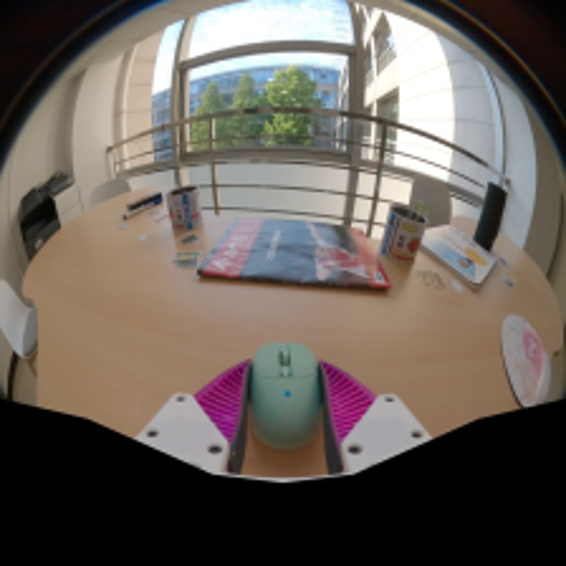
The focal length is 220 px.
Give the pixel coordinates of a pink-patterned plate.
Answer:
[531, 357]

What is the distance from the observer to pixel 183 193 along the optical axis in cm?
38.4

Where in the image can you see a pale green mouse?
[284,395]

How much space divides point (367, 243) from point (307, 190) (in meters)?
1.38

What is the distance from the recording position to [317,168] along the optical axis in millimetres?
1498

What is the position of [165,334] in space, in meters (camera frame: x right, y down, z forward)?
(-0.136, 0.061, 0.225)

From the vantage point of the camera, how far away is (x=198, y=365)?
19.9 centimetres

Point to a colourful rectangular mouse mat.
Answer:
(299,248)

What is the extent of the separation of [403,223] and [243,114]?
5.313 ft

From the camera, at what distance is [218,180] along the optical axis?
1.66 metres

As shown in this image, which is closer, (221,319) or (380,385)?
(380,385)

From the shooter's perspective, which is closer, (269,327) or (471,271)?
(269,327)

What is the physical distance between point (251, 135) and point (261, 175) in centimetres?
35.4

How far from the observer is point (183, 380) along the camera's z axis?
0.603ft

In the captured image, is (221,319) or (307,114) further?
(307,114)

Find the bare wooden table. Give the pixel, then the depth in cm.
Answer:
(152,317), 24.5 cm

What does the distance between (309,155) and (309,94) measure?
515 millimetres

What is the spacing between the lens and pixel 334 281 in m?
0.30

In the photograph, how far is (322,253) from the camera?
35.2 cm

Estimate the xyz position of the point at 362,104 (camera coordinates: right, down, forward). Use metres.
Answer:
(0.562, -1.259, 1.097)

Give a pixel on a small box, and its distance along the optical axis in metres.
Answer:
[183, 218], 0.416 metres

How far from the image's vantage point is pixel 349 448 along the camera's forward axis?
64 mm
